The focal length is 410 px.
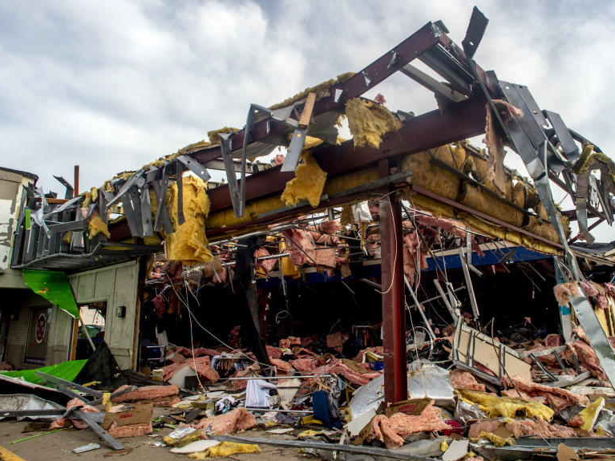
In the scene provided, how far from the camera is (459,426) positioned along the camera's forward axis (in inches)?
202

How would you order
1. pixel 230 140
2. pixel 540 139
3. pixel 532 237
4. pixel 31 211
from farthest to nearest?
pixel 31 211 → pixel 532 237 → pixel 230 140 → pixel 540 139

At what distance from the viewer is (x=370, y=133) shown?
4261 mm

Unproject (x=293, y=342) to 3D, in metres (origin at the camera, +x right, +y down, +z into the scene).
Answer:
(-0.45, 3.80, 14.09)

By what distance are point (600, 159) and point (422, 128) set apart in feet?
5.94

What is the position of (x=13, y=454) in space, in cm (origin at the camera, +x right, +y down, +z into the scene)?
(-351, 268, 516)

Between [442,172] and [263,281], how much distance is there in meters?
10.4

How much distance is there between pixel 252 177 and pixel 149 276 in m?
5.46

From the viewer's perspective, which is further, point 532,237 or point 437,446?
point 532,237

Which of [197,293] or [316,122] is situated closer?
[316,122]

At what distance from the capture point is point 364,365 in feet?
28.5

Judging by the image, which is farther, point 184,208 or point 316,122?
point 184,208

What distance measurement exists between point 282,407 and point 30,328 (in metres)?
11.4

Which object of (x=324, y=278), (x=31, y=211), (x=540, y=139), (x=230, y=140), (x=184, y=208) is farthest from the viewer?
(x=324, y=278)

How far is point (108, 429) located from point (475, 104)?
6.40m

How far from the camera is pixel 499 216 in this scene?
7.12 m

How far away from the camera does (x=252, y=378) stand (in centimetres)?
731

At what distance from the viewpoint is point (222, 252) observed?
11935 mm

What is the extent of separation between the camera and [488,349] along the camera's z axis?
7226 millimetres

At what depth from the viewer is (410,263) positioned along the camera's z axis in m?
8.92

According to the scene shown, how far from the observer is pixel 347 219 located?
6.35 metres

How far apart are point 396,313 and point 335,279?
9.12 metres

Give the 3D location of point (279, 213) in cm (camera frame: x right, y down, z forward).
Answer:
(-43, -26, 645)
